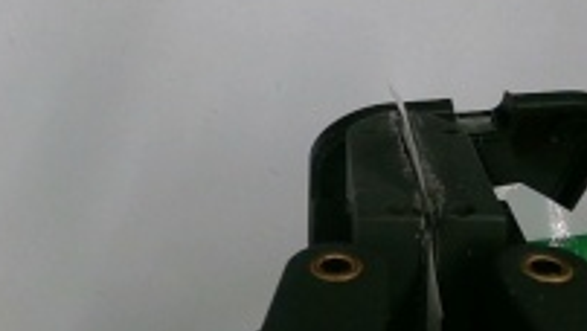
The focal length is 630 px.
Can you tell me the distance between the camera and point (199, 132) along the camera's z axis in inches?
11.92

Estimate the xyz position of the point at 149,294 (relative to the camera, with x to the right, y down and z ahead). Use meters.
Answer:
(-0.060, 0.054, 0.277)

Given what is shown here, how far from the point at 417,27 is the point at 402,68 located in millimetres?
26

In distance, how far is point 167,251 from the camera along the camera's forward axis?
0.283 meters

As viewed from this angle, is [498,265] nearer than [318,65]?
Yes

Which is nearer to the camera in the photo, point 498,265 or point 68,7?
point 498,265

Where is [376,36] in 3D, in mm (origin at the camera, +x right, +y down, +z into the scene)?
(44, -67, 322)

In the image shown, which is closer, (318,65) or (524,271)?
(524,271)

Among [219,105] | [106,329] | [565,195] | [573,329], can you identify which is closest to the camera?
[573,329]

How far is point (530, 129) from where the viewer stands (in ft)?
0.422

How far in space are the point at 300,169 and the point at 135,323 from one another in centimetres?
9.7

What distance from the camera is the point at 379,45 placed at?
0.320 metres

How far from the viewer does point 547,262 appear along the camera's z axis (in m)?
0.073

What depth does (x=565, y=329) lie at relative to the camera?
0.061 m

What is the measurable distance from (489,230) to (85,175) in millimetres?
244

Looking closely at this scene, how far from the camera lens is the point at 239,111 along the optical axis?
1.006 feet

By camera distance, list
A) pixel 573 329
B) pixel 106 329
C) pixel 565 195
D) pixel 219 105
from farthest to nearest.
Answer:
pixel 219 105 → pixel 106 329 → pixel 565 195 → pixel 573 329

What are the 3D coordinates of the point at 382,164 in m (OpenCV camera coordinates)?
(0.014, 0.000, 0.096)

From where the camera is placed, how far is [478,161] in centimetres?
9.4

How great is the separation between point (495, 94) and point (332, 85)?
8.3cm

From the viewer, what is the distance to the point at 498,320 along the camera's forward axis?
0.070 metres

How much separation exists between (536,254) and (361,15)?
26.7 cm

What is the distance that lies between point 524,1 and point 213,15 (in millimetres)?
168
